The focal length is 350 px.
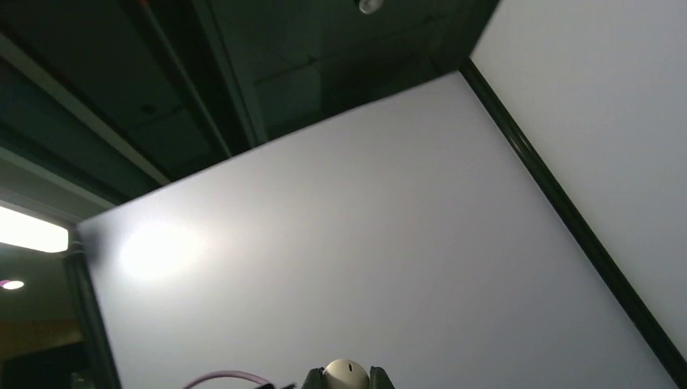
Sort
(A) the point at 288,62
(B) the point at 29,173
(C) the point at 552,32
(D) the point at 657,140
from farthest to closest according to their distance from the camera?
1. (A) the point at 288,62
2. (B) the point at 29,173
3. (C) the point at 552,32
4. (D) the point at 657,140

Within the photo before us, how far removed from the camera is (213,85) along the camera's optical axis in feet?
10.510

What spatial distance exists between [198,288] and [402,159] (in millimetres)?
550

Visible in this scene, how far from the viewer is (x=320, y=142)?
34.27 inches

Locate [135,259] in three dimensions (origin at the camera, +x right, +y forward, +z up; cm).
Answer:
(-44.3, 75.7, -13.9)

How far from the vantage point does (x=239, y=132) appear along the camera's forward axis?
379.2cm

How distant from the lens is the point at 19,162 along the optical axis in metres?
2.447

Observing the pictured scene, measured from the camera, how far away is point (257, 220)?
0.797m

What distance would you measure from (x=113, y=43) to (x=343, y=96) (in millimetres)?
2193

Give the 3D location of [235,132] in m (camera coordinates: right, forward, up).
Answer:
(-1.114, 3.745, 0.674)

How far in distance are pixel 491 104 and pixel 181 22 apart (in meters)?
2.591

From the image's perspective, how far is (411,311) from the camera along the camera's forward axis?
742 mm

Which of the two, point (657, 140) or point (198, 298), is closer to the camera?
point (657, 140)

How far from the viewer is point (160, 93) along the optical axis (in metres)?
3.142

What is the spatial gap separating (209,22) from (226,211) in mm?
2451

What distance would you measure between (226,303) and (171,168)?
3161 mm

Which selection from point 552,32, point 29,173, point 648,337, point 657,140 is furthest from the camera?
point 29,173

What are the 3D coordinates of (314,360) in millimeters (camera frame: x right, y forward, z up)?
(-50, 702, -331)

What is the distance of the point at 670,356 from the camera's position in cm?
70.5

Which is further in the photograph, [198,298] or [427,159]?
[427,159]

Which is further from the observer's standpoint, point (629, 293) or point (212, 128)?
point (212, 128)

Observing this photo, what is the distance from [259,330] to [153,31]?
8.337 ft

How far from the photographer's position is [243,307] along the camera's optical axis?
2.403 ft
